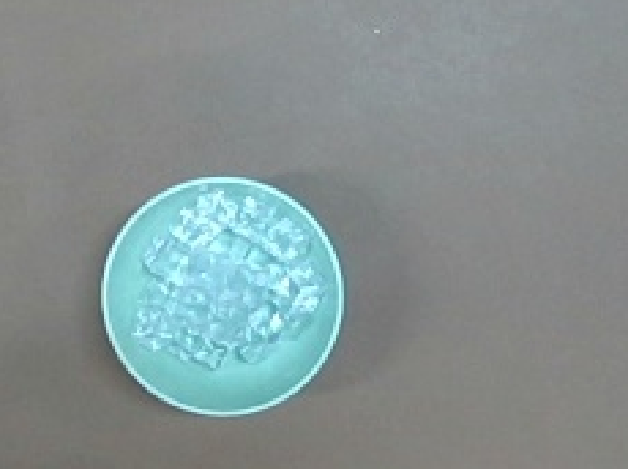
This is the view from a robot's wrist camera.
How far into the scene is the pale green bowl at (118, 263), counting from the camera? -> 59.5 cm
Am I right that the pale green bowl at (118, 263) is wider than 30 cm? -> no
